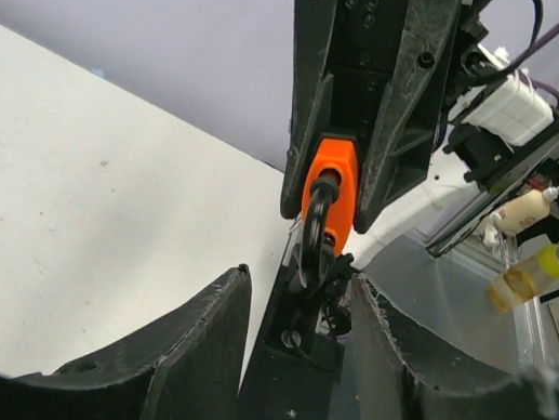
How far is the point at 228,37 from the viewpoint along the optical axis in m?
0.821

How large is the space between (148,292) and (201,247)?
115 millimetres

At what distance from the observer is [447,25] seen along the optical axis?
201 millimetres

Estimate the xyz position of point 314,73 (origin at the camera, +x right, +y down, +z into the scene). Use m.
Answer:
(0.016, -0.062, 0.215)

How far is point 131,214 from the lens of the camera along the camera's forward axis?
71.6 cm

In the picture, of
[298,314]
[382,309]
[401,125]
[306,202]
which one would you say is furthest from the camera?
[298,314]

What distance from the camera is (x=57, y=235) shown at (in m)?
0.646

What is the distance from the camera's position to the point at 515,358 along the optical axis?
86.4 centimetres

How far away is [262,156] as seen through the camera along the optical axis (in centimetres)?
96.2

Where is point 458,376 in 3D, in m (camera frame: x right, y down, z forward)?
(0.026, 0.024, 0.066)

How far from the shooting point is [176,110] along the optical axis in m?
0.938

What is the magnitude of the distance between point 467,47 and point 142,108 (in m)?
0.667

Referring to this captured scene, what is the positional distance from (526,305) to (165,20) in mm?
900

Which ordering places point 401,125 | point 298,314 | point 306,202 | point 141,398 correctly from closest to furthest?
point 141,398 < point 306,202 < point 401,125 < point 298,314

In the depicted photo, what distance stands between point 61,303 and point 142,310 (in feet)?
0.317

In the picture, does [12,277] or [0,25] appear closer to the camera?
[12,277]

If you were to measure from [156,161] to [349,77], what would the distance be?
608 millimetres

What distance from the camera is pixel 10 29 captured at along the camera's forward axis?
858 mm

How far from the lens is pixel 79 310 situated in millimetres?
596

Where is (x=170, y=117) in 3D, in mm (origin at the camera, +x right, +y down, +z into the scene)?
(-199, -169, 884)

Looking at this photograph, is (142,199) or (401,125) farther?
(142,199)

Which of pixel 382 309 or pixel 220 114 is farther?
pixel 220 114

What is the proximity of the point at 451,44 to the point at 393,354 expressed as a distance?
175mm
